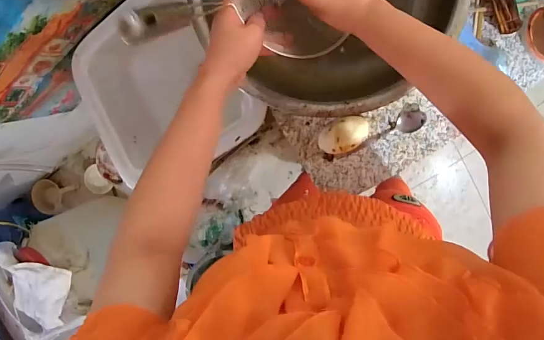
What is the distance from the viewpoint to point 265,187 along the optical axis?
4.746 ft

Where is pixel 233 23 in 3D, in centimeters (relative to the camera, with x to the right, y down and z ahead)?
(-4.0, -14.9, 36.9)

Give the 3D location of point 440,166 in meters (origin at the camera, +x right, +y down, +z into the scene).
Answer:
(0.585, 0.006, 1.249)

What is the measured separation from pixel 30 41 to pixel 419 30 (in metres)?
0.644

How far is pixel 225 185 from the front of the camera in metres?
1.346

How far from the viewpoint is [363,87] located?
0.538 m

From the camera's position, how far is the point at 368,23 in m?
0.371

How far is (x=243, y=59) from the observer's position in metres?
0.375

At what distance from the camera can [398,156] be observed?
0.612m

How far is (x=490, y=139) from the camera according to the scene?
0.983 feet

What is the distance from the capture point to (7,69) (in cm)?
60.5

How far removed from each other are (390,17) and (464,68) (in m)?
0.098

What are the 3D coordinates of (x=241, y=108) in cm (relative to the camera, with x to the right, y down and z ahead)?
(-5.0, -10.2, 62.5)

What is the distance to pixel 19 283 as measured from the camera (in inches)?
44.55
